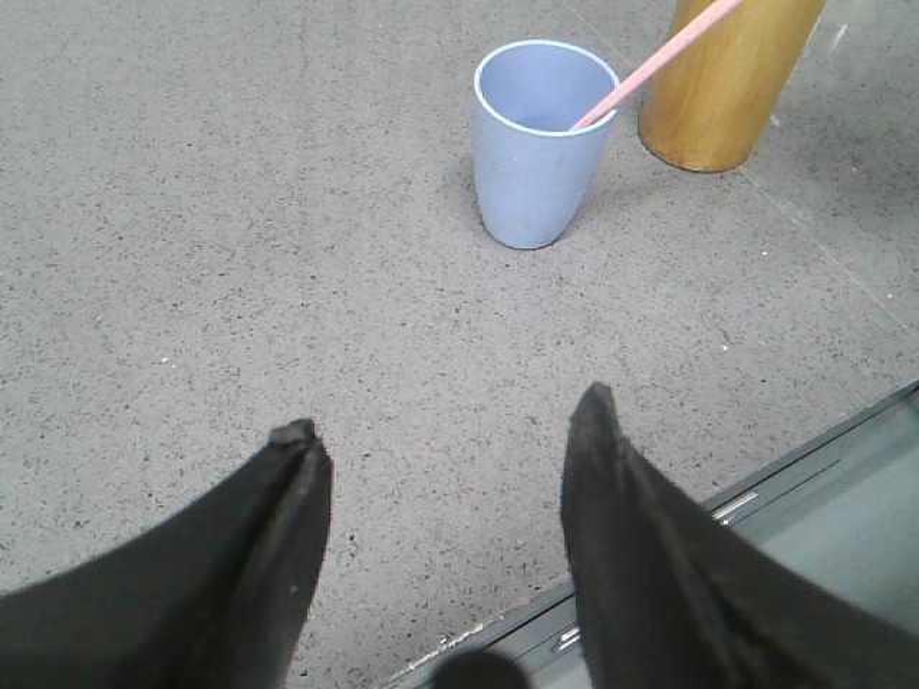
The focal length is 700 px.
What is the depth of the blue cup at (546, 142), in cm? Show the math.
Actual size ≈ 11.7 cm
Endpoints: (546, 40), (546, 244)
Size in the image = 244 - 40 = 204 px
Depth = focal length × actual size / size in the image = 700 × 11.7 / 204 = 40.1 cm
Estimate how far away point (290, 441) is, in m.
0.105
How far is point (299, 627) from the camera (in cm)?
10.7
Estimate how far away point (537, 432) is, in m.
0.373
